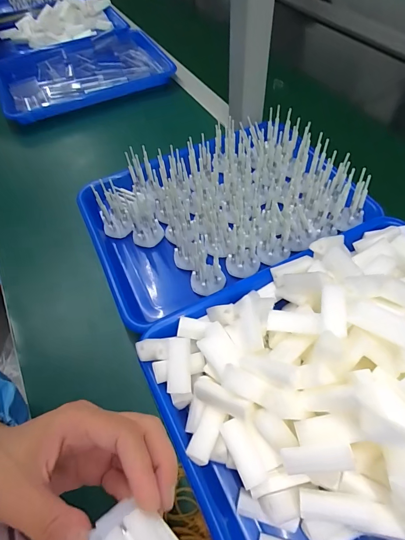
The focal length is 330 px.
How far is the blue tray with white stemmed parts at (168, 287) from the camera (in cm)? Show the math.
Edges: (125, 327), (379, 203)
Actual size ~ 35.7 cm
Size in pixels = sqrt((379 - 125)**2 + (327 - 203)**2) = 283 px
Distance = focal length * actual size / size in pixels = 330 * 35.7 / 283 = 41.6 cm
